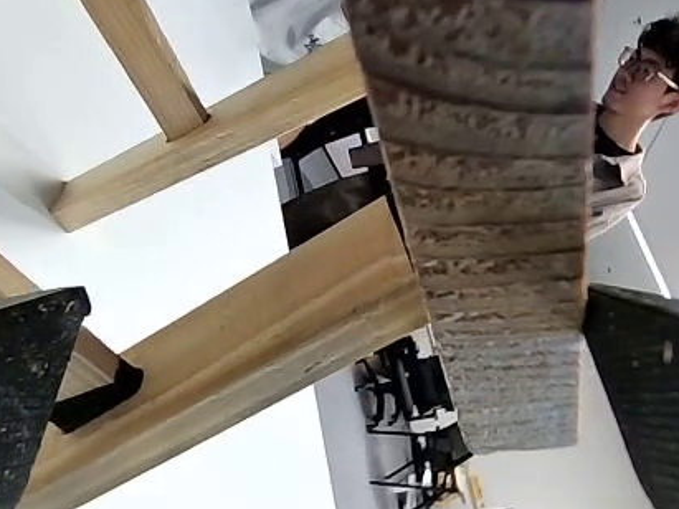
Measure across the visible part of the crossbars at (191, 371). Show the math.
Physical size ≈ 3.3 cm
Endpoints: (167, 325), (223, 431)
Size in pixels = √((223 - 167)² + (431 - 325)²) = 120 px
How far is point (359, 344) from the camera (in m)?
0.119
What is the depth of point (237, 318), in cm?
13.1
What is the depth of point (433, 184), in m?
0.068
